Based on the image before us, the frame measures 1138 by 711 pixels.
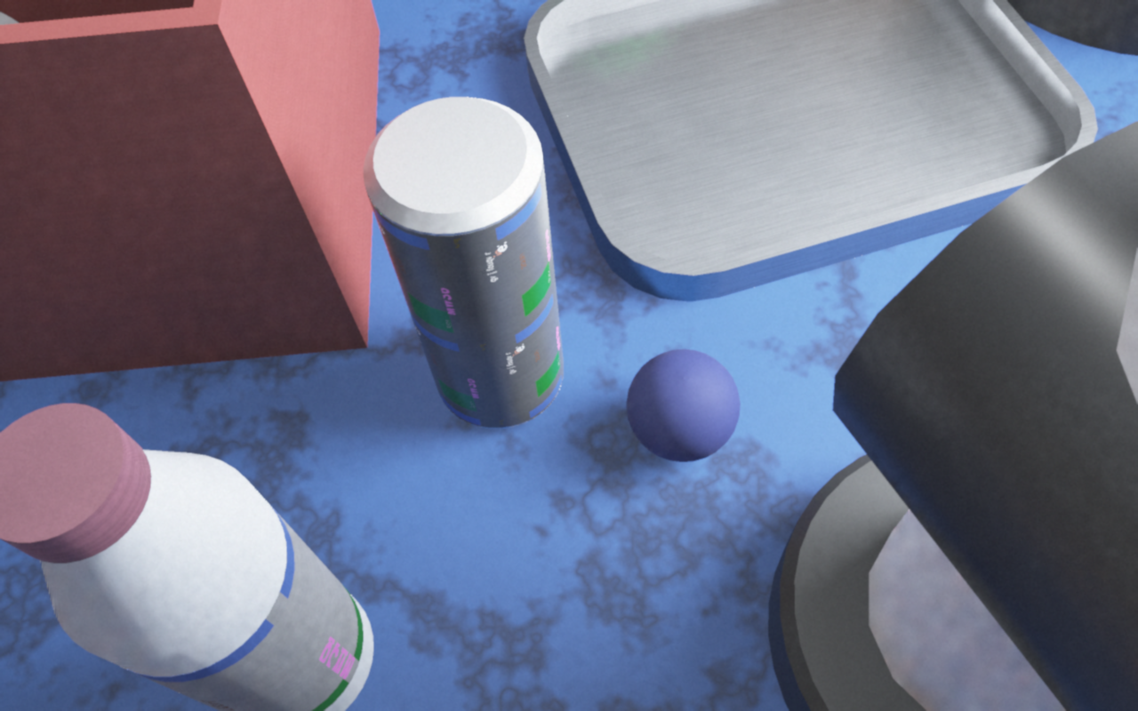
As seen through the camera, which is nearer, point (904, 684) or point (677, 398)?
point (904, 684)

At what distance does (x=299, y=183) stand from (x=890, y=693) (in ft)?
0.822

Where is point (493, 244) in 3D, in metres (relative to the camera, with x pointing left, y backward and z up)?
(0.022, -0.265, 0.032)

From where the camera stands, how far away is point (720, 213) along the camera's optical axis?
41.5 centimetres

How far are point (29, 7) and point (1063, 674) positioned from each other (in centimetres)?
51.5

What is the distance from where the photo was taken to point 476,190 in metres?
0.258

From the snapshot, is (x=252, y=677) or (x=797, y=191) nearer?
(x=252, y=677)

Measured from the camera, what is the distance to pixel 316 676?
280mm

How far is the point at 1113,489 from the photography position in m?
0.155

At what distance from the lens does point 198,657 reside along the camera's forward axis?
221mm

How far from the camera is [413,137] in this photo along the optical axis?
26.9cm

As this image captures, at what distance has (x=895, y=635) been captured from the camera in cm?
26.9

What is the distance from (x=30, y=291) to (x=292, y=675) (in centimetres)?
18.2

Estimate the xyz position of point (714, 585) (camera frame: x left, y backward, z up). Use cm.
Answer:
(-5.3, -33.3, -8.4)

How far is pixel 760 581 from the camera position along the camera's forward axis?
1.092 ft

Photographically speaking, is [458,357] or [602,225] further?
[602,225]

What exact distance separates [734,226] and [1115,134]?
243 mm
